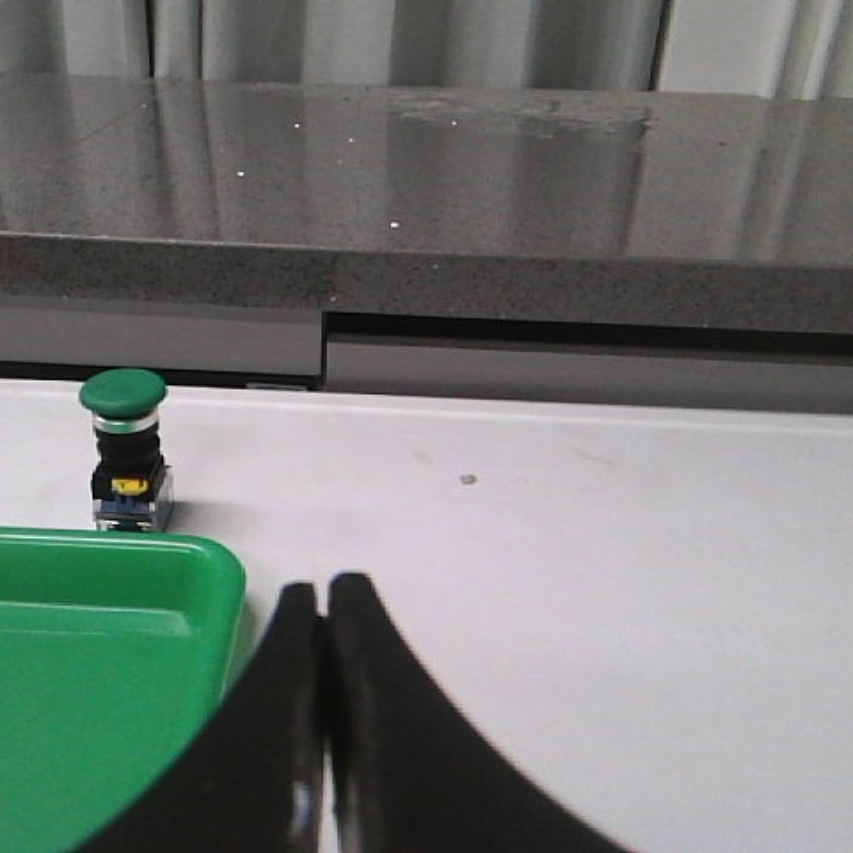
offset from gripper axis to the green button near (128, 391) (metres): left: 0.089, down: 0.059
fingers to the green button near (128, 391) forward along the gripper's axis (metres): 0.266
